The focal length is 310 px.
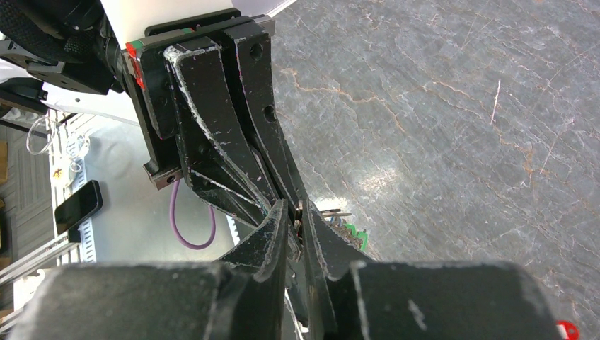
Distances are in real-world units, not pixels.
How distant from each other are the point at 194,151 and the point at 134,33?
63mm

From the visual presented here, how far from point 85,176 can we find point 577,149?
928 mm

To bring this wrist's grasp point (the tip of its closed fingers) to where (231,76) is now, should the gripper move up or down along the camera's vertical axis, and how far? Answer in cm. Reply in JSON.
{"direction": "up", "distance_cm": 6.3}

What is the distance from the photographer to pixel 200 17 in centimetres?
14.2

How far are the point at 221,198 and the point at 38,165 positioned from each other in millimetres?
2685

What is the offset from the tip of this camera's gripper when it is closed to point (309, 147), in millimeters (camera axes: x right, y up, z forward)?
(21, 57, 377)

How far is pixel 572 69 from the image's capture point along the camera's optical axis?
406mm

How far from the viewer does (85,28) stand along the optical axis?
0.17 metres

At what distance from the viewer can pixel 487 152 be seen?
0.42 meters

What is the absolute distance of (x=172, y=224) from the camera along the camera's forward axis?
492 mm

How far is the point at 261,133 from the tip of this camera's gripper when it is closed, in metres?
0.04

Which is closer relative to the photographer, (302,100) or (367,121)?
(367,121)

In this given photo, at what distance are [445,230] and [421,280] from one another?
0.44 meters

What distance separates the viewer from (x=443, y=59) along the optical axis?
473mm

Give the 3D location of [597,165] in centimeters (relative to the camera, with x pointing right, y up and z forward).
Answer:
(37.1, 0.7, 37.6)

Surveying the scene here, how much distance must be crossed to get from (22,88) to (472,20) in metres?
0.64

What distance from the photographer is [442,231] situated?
1.388 ft

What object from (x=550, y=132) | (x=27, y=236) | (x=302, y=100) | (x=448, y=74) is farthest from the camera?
(x=27, y=236)

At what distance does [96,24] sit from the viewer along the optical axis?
0.17 m

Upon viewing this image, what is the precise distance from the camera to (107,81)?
0.23 metres

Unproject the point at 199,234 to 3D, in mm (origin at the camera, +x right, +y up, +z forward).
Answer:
(-186, -118, 568)

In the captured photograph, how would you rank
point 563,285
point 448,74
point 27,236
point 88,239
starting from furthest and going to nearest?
point 27,236, point 88,239, point 448,74, point 563,285

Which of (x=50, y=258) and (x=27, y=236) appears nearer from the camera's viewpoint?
(x=50, y=258)

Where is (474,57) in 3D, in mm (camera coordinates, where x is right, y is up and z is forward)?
(265, 171, 457)

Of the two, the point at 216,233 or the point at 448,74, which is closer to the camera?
the point at 448,74

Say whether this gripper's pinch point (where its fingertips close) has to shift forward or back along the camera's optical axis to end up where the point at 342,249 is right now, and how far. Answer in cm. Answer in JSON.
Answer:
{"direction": "back", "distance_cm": 6.3}

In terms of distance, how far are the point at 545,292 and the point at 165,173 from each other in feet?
1.47
